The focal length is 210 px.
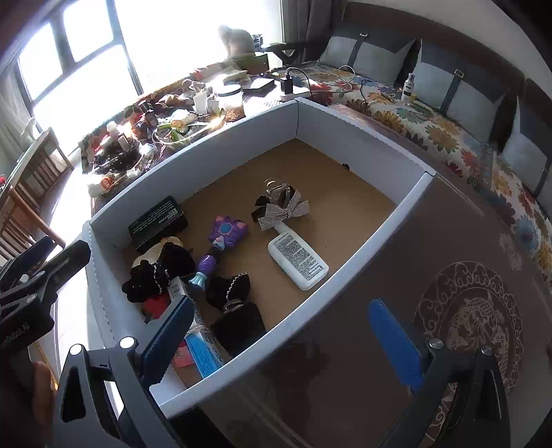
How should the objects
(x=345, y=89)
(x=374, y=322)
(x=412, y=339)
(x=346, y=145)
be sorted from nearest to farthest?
(x=412, y=339)
(x=374, y=322)
(x=346, y=145)
(x=345, y=89)

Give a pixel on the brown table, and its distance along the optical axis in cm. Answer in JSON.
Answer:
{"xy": [396, 275], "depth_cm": 28.2}

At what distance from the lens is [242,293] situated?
260mm

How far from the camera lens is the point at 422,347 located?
6.2 cm

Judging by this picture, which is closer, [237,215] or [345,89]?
[237,215]

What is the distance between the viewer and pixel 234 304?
24.4 cm

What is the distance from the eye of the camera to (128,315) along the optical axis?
8.50 inches

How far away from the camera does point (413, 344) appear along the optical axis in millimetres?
64

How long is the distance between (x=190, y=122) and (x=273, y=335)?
661 millimetres

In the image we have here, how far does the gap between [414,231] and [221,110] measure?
2.123 feet

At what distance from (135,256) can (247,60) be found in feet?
4.463

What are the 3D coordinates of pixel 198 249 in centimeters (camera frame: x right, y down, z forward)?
(-12.8, 2.0, 31.7)

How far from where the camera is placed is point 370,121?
1.640 feet

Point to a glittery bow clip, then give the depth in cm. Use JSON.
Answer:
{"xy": [281, 211], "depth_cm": 30.3}

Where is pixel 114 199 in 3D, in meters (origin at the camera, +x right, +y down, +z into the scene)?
(-0.264, -0.060, 0.261)

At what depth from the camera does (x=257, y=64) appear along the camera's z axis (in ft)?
3.493

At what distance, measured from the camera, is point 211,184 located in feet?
1.272

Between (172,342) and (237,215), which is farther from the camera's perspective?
(237,215)

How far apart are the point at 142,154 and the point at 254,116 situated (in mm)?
445
